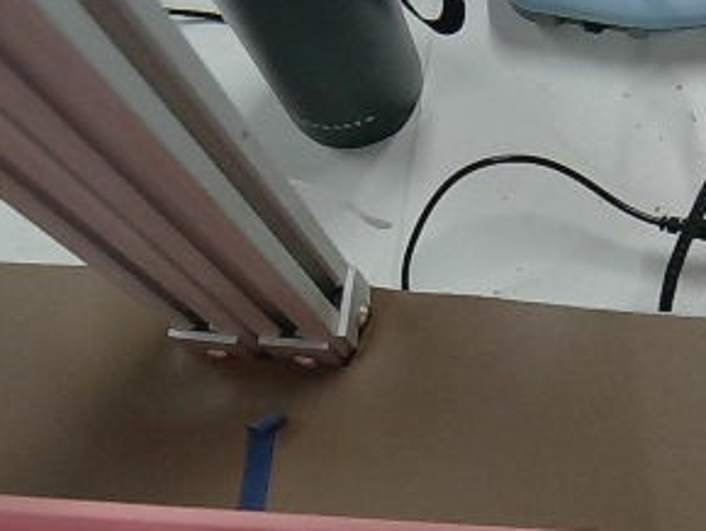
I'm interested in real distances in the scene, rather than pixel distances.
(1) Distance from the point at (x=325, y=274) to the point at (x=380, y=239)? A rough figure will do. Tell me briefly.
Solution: Roughly 17 centimetres.
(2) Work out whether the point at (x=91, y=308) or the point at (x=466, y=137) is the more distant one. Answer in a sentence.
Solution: The point at (x=466, y=137) is the more distant one.
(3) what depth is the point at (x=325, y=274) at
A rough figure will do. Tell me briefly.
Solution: Maybe 38 centimetres.
